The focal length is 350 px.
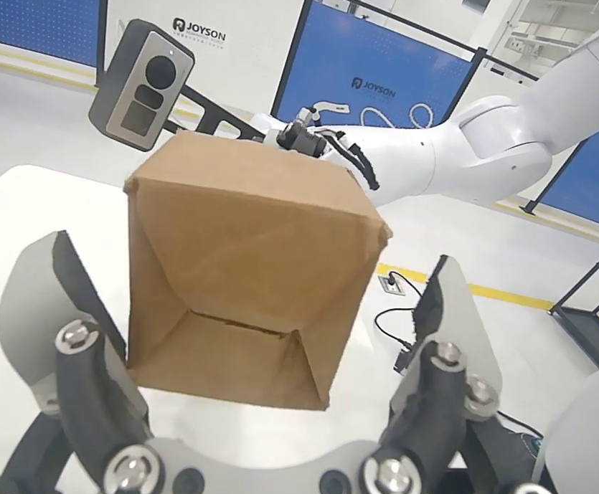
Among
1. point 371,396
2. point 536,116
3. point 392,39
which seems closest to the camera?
point 536,116

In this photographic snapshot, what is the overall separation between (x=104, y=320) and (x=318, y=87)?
2976mm

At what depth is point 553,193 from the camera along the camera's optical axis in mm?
3566

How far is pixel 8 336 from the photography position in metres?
0.074

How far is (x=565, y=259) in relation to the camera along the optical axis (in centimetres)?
285.4

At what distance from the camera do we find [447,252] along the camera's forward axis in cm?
227.3

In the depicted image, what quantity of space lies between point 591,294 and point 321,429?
9.288 feet

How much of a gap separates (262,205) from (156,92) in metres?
0.148

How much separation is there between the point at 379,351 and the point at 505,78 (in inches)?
106.59

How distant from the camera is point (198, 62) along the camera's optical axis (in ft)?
8.385

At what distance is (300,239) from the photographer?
3.75 inches

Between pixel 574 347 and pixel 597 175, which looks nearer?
pixel 574 347

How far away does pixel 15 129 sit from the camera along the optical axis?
1680 millimetres

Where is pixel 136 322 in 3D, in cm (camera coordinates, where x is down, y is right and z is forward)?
(2.3, -5.0, 10.1)

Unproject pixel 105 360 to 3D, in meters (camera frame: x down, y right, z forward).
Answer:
(0.027, -0.045, 0.076)

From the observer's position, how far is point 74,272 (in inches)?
3.51

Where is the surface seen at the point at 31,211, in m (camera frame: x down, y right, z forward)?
(-0.050, -0.383, 0.447)

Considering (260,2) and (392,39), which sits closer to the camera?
(260,2)

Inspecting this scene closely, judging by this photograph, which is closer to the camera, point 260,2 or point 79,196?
point 79,196

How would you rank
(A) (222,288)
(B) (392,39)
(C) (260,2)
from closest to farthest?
(A) (222,288), (C) (260,2), (B) (392,39)

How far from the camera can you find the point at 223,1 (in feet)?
7.637

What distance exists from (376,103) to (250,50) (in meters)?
1.104

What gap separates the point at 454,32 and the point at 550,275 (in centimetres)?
414.7
